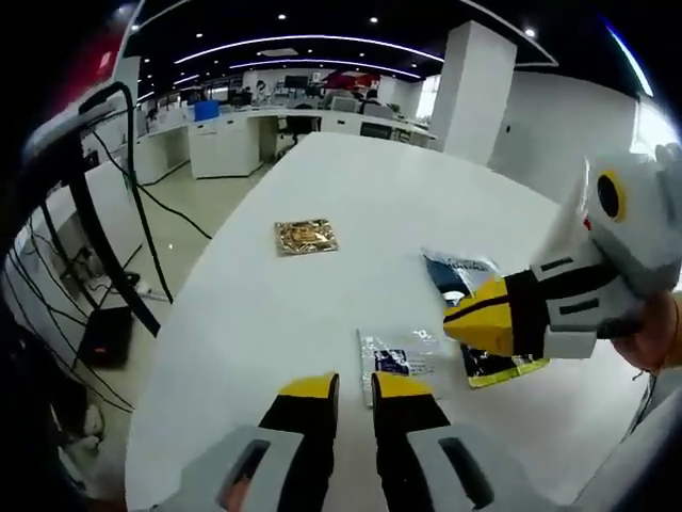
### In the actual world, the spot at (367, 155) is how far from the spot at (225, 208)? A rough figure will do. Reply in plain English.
Measured point to point, the spot at (367, 155) and the spot at (225, 208) are 155 cm apart.

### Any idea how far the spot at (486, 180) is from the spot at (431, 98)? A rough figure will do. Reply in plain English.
The actual distance between the spot at (486, 180) and the spot at (431, 98) is close to 477 cm.

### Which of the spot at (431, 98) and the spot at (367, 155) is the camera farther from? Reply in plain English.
Checking the spot at (431, 98) against the spot at (367, 155), the farther from the camera turns out to be the spot at (431, 98).

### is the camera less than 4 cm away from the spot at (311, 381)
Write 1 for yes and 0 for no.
0

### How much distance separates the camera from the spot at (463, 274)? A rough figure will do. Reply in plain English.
The depth of the spot at (463, 274) is 22 cm.

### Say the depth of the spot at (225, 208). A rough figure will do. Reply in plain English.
The distance from the camera to the spot at (225, 208) is 164 cm.

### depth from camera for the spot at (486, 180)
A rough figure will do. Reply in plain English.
The spot at (486, 180) sits 67 cm from the camera.

